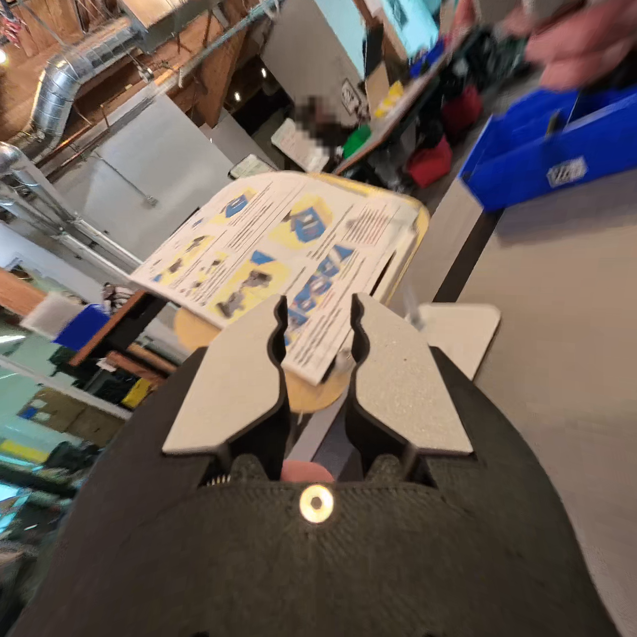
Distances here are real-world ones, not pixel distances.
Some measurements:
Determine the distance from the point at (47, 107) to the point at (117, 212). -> 1.47 metres
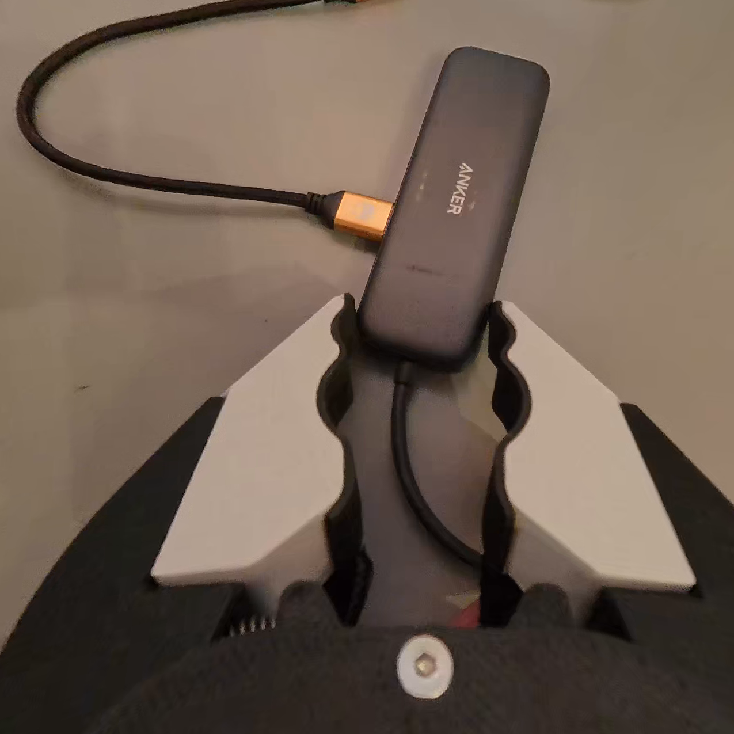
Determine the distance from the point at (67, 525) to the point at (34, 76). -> 0.16 metres
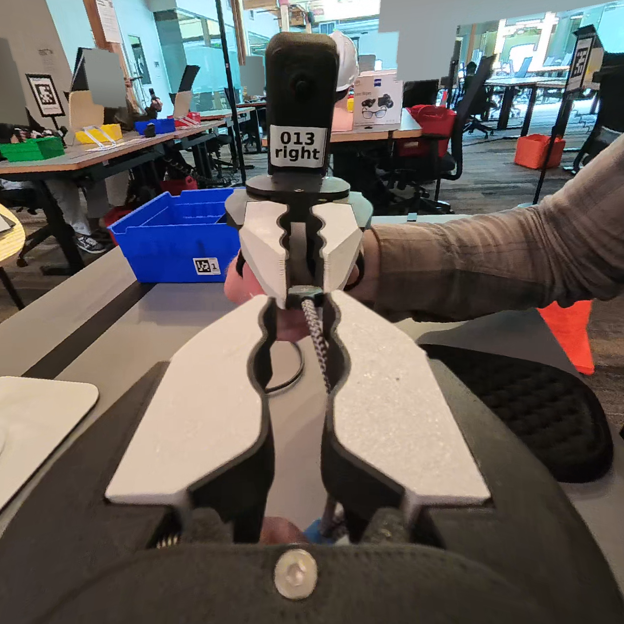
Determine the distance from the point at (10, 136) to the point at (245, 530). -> 3.12 metres
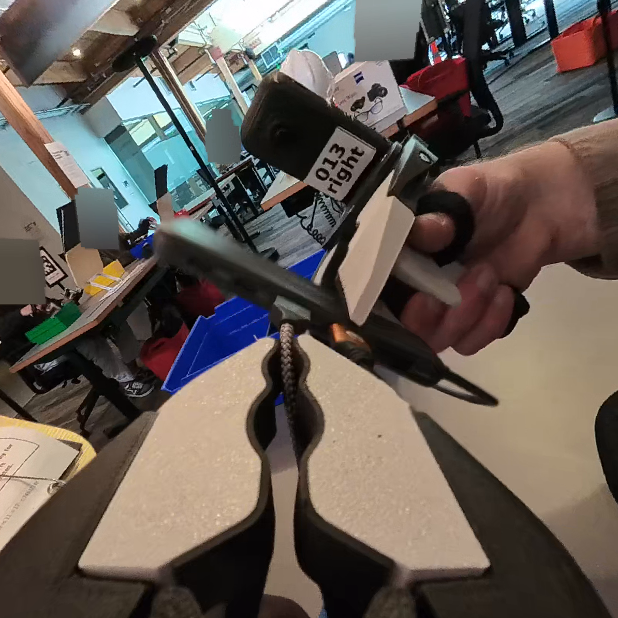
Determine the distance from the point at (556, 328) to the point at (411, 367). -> 0.32 metres
